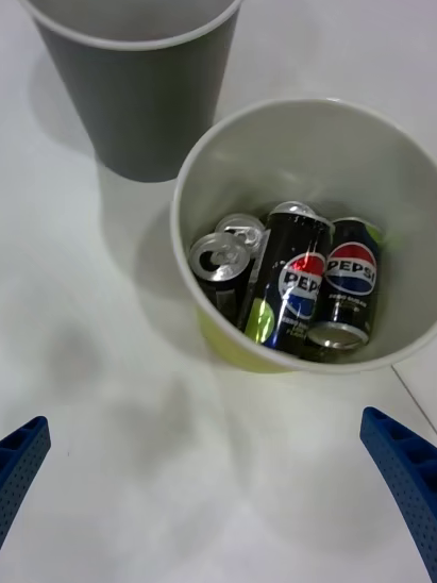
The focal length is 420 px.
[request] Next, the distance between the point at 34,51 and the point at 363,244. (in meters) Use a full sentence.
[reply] The point at 34,51 and the point at 363,244 are 0.552 meters apart.
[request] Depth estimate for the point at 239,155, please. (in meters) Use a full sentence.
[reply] The point at 239,155 sits 0.354 meters from the camera.
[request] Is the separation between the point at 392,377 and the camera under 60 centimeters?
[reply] Yes
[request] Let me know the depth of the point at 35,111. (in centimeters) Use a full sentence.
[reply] The point at 35,111 has a depth from the camera of 56.7 centimeters.
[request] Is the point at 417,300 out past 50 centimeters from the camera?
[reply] No
